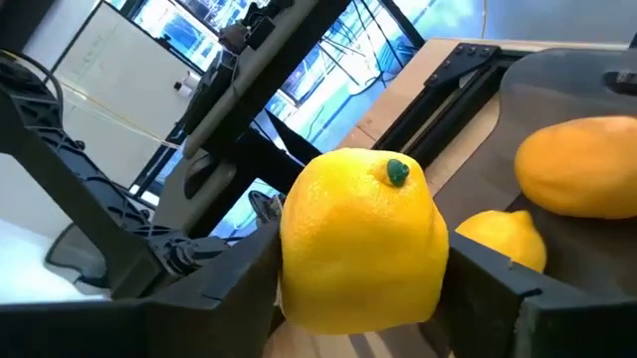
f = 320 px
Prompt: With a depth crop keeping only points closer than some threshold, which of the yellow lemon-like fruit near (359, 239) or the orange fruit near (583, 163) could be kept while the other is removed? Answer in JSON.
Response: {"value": "the yellow lemon-like fruit"}

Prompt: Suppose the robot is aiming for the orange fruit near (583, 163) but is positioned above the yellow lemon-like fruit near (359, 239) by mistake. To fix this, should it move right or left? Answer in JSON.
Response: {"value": "right"}

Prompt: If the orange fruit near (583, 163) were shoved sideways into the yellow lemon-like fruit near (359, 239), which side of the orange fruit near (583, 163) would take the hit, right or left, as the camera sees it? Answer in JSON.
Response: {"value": "left"}

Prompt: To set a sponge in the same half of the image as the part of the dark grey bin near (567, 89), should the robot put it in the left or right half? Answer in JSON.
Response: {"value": "right"}

